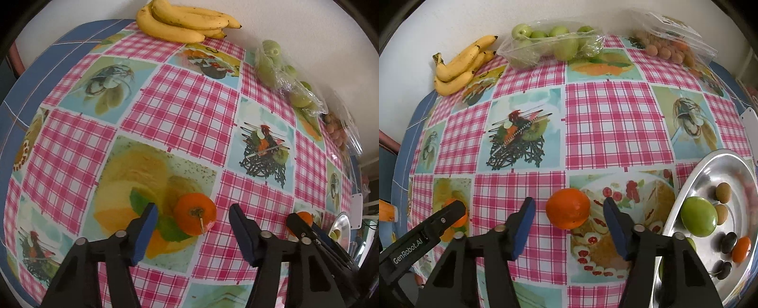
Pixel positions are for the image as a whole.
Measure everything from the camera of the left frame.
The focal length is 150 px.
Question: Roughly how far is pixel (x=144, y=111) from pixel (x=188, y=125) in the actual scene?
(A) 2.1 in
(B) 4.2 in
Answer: A

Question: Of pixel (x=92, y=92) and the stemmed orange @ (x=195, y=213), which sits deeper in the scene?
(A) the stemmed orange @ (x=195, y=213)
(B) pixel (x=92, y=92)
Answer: B

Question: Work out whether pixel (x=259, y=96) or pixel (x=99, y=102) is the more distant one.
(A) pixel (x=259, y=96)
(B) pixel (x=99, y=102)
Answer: A

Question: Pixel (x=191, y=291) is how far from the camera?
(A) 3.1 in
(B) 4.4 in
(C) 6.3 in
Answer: B

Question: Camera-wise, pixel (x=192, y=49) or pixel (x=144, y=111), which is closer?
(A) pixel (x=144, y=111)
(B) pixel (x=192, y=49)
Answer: A

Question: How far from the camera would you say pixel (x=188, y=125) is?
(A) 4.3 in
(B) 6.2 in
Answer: B

